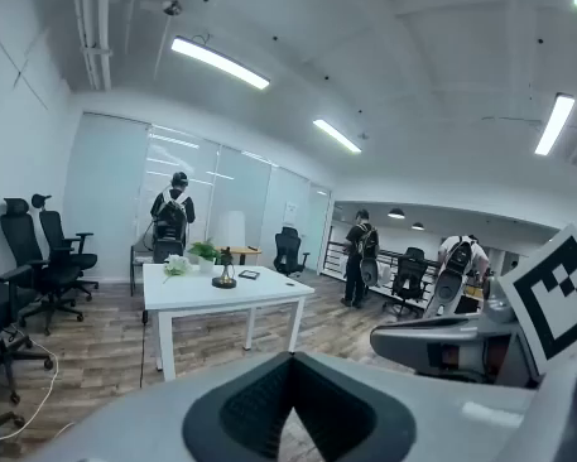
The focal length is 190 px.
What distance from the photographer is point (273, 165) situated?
3581mm

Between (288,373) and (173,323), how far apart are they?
6.564ft

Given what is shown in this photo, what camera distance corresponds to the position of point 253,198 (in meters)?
3.40

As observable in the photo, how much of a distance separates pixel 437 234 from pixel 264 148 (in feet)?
13.39

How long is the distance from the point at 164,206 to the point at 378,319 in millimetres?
3109

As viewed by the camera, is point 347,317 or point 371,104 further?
point 371,104

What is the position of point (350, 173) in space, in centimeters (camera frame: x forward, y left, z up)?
(442.6, -146.8, 139.8)

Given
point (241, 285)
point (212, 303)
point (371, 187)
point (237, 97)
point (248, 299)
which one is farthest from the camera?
point (371, 187)

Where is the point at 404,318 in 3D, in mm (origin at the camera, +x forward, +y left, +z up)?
(2644, -1938, -1405)

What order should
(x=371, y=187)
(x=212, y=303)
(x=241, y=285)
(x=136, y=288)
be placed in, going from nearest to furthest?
(x=212, y=303)
(x=241, y=285)
(x=136, y=288)
(x=371, y=187)

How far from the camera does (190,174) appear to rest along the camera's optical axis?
2.69 m

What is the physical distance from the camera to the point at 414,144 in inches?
128.20

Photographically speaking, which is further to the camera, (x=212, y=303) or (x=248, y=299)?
(x=248, y=299)

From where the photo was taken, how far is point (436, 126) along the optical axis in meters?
2.75

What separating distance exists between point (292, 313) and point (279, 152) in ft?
10.70

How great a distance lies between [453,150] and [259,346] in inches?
172.63

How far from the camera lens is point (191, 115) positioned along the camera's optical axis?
255.5 centimetres

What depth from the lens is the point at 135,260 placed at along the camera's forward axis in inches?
79.47

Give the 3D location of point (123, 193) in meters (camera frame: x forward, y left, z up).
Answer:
(2.119, 2.227, 0.573)

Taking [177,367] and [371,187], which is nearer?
[177,367]

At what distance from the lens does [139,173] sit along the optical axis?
7.340 ft

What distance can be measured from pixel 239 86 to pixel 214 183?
171.0cm

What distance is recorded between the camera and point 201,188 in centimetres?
281.4
